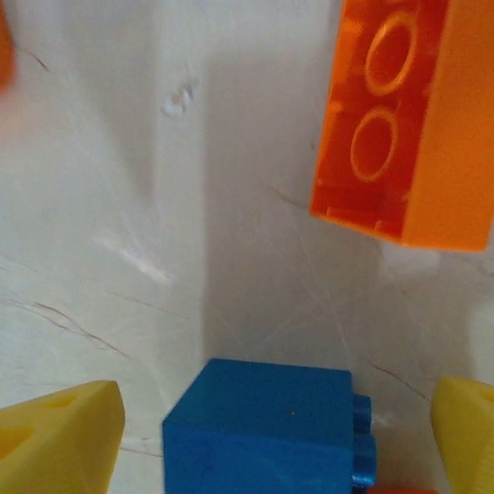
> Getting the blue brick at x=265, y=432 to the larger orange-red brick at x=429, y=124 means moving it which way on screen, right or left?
Right.
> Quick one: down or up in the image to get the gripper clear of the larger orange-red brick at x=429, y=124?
Down.
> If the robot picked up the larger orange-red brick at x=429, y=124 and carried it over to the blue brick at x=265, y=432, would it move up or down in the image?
Down.
